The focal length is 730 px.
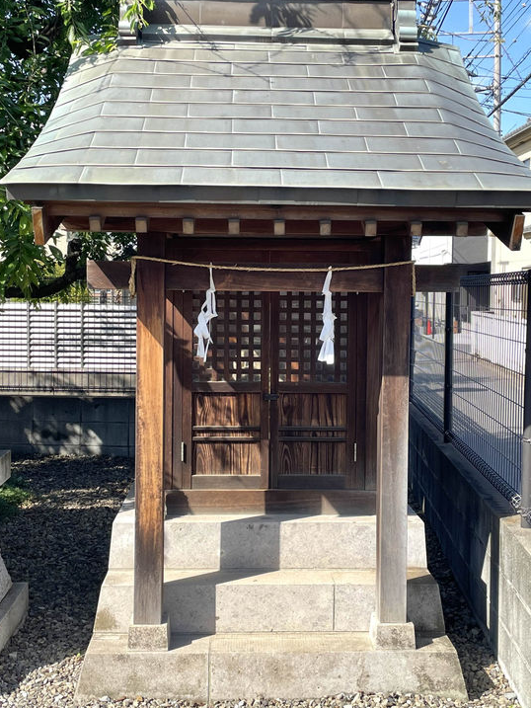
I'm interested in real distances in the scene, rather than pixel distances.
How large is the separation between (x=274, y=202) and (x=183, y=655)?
10.5 ft

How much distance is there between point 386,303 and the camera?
16.8 feet

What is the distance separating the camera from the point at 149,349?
5.08m

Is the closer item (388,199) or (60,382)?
(388,199)

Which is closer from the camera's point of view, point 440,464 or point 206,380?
point 206,380

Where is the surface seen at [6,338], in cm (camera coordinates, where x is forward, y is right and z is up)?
(1365, -481, 29)

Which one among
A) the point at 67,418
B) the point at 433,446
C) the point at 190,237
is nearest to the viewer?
the point at 190,237

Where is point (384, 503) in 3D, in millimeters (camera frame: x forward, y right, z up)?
(5226, 851, -1066)

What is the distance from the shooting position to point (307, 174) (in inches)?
176

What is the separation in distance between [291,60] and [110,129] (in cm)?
166

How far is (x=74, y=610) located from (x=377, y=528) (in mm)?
3052

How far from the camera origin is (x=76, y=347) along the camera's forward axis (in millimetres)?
13587

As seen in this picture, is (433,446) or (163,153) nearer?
(163,153)

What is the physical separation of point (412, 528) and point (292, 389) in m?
1.54

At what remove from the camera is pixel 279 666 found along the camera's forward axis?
17.0ft

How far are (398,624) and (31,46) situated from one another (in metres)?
6.95

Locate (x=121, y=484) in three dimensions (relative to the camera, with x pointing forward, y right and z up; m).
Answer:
(11.16, -2.18, -1.98)

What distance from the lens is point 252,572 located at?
5.91 meters

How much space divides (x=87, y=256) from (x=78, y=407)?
425 centimetres

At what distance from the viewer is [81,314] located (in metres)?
13.7

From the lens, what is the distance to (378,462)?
5.27 m

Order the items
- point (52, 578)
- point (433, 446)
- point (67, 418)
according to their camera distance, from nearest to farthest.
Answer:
point (52, 578) < point (433, 446) < point (67, 418)

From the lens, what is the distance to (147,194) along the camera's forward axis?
4.41 m
